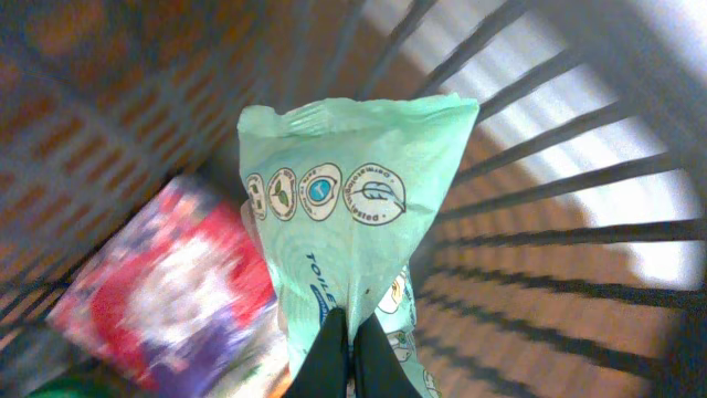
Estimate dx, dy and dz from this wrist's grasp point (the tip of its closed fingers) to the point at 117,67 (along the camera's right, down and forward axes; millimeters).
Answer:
(-99, -89, 54)

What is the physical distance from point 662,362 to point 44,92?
0.270m

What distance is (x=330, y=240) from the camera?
8.6 centimetres

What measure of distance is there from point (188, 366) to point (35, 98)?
0.640ft

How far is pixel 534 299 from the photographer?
228mm

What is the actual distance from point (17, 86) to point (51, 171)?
5.6 centimetres

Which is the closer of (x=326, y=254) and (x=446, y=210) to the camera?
(x=326, y=254)

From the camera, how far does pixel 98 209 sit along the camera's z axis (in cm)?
22.0

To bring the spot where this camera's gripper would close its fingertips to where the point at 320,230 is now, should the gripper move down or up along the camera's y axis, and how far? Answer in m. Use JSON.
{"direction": "up", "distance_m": 0.026}

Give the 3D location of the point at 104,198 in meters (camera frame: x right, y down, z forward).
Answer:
(-0.152, -0.001, 0.216)

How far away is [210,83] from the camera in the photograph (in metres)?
0.216

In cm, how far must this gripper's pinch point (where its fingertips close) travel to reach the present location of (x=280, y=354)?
21.0

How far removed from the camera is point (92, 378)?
0.228 m

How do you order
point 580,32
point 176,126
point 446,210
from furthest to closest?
point 446,210, point 176,126, point 580,32

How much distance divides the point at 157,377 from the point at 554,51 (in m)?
0.309

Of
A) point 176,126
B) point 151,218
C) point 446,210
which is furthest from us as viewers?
point 446,210

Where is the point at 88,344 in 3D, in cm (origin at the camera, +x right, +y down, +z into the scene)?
(-18.4, 10.0, 24.5)

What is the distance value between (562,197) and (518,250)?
0.054 meters

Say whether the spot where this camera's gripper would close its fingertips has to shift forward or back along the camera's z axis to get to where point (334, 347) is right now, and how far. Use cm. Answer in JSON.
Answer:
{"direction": "back", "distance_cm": 2.2}

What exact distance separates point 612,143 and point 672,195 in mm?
36

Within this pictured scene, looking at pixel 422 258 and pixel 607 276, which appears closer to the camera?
pixel 607 276

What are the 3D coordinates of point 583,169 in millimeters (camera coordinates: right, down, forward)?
(129, -17, 201)

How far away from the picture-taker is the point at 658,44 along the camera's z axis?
0.141 m

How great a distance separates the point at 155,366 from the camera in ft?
0.805

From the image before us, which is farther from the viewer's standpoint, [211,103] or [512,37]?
[211,103]

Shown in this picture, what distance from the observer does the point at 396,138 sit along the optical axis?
90mm

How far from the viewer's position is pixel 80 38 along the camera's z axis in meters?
0.126
